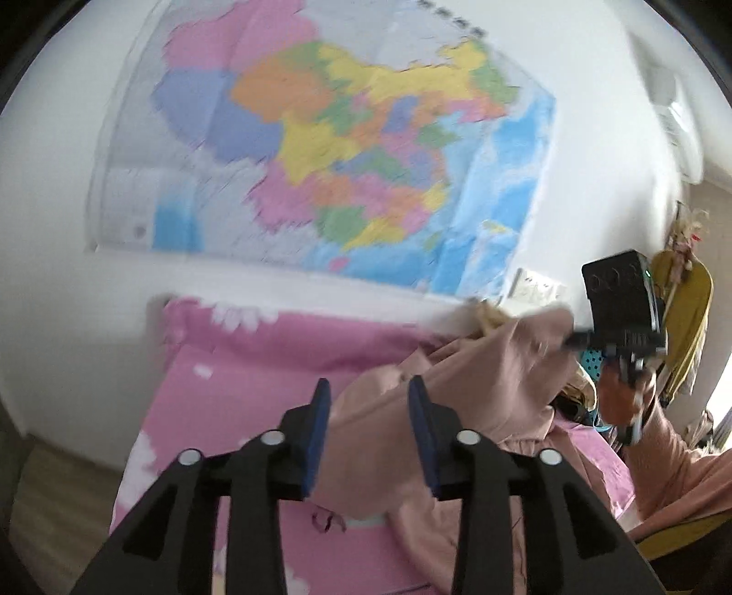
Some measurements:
Tell me the distance from the camera to the point at [433, 119].

0.429 m or so.

Tell me the distance from the camera to the point at [437, 134].

0.445 m or so.

Tell me the distance from the camera to the big coloured wall map at [339, 151].

0.416 m or so.

Tell me the distance from the camera to the point at [509, 133].

0.478 m or so.

Tell me the distance from the camera to the point at [270, 158].

0.393 m or so.

Tell me the distance from the camera to the point at [324, 233].

0.481 m or so.

Estimate the camera's range to the point at [285, 201].

The point at [285, 201] sits about 0.435 m away.

What's the spatial distance between the point at [433, 119] and the big coloured wall map at [339, 151]?

My estimate is 0.197 m.

